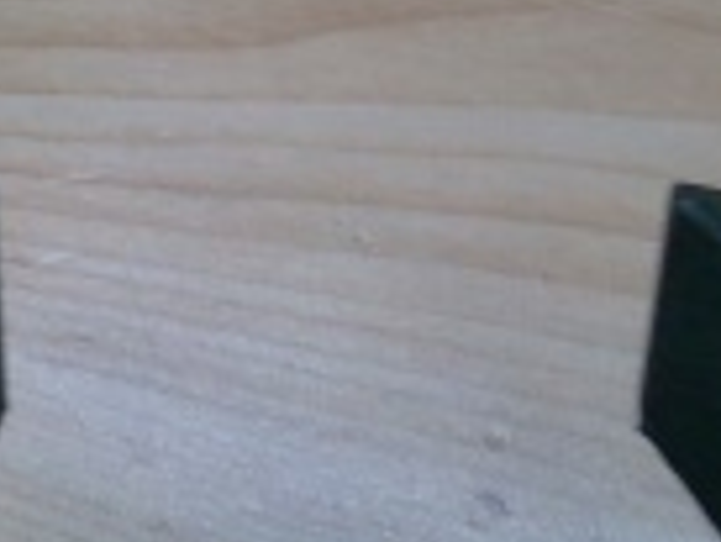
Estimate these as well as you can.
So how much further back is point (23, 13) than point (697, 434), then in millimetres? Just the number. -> 93
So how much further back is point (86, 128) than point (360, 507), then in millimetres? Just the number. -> 35
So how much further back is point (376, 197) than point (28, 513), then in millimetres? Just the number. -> 29
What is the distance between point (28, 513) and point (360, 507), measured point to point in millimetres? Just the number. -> 40
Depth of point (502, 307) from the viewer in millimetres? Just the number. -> 155
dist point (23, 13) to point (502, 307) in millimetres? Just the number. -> 97
